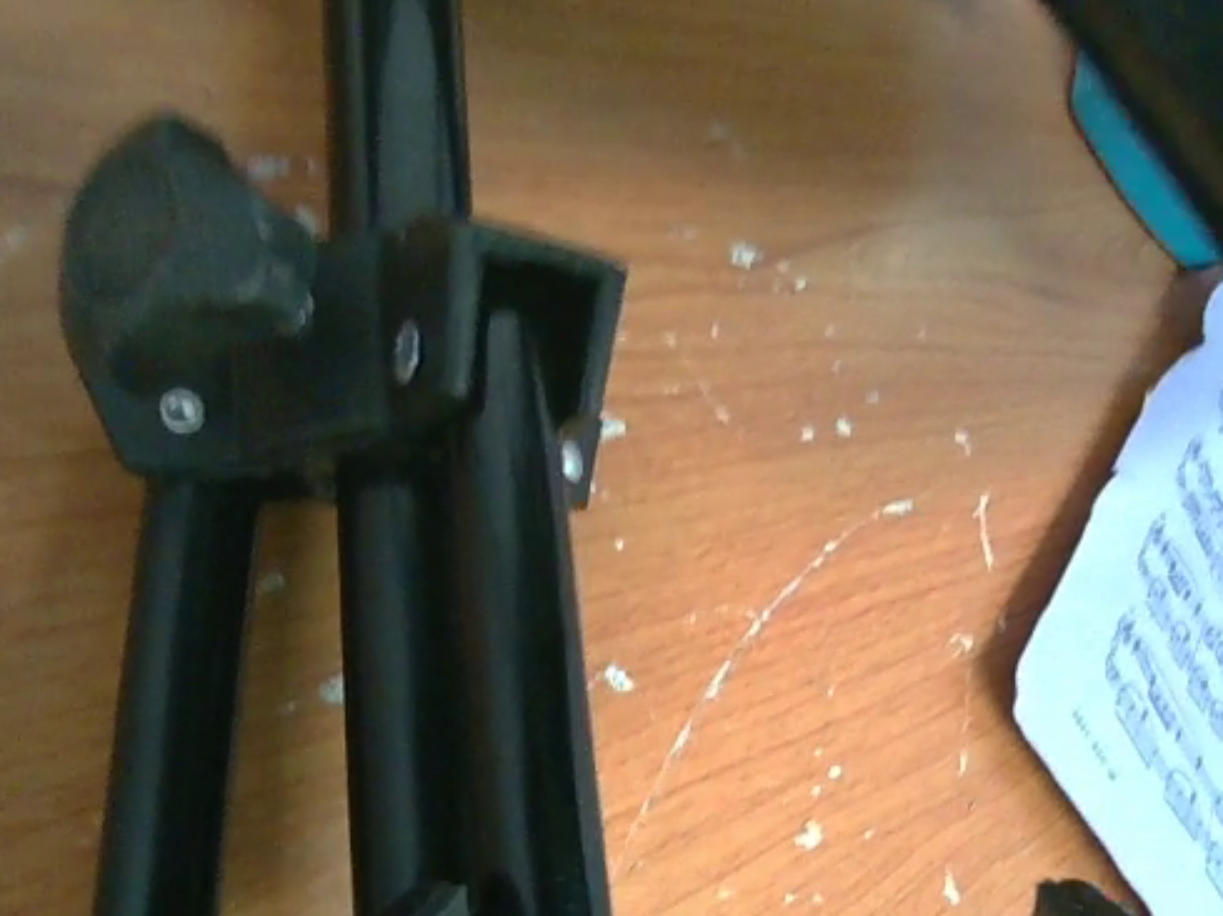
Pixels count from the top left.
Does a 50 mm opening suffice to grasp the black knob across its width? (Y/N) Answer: Y
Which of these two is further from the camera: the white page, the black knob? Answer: The farther one is the white page.
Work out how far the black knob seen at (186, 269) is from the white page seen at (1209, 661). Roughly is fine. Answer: Somewhere around 316 mm.
